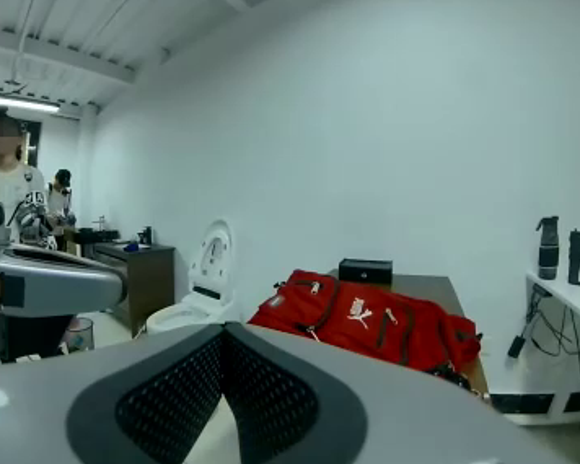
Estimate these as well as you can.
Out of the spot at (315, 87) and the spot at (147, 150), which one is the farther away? the spot at (147, 150)
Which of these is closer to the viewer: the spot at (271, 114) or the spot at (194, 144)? the spot at (271, 114)
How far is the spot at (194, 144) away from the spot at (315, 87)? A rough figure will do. 1.1 m
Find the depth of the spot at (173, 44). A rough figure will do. 2.0 m
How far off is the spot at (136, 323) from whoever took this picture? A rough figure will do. 1.8 m
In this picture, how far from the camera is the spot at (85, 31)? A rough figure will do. 1.4 m
